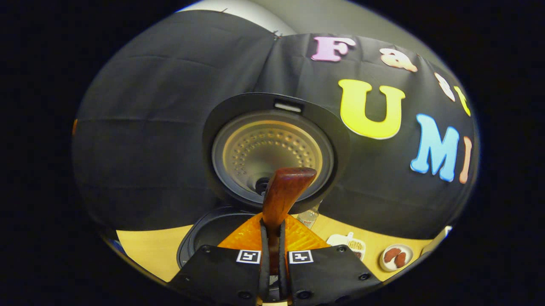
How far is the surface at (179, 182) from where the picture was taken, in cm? 58.2 centimetres.
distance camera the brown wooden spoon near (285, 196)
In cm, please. 9.3 centimetres.
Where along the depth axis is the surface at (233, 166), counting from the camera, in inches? 7.5 inches.
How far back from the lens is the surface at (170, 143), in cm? 51.7 centimetres.
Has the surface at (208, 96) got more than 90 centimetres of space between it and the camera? No.
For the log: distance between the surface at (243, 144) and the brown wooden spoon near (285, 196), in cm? 9.9 centimetres.
